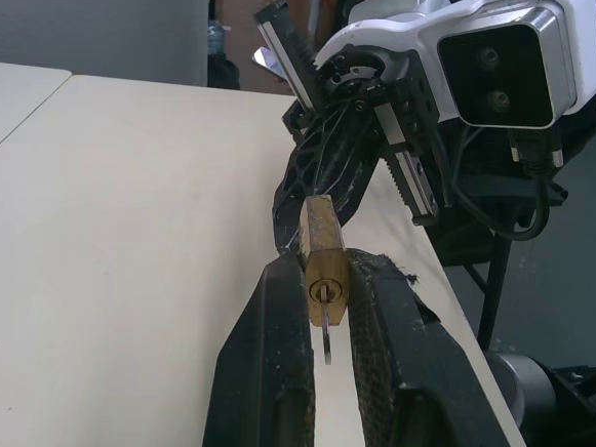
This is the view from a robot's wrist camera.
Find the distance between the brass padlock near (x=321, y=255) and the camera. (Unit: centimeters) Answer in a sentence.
Measured from the camera, the brass padlock near (x=321, y=255) is 9.4 cm away.
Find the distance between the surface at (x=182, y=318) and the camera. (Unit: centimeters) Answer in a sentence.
Measured from the camera, the surface at (x=182, y=318) is 24.0 cm away.
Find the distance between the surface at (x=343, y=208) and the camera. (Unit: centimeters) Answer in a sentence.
Measured from the camera, the surface at (x=343, y=208) is 15.7 cm away.
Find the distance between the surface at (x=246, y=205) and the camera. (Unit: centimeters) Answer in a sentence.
Measured from the camera, the surface at (x=246, y=205) is 33.5 cm away.
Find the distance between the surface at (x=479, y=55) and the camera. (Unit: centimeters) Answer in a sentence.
Measured from the camera, the surface at (x=479, y=55) is 14.2 cm away.
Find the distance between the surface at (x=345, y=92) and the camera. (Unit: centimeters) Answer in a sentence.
Measured from the camera, the surface at (x=345, y=92) is 16.1 cm away.
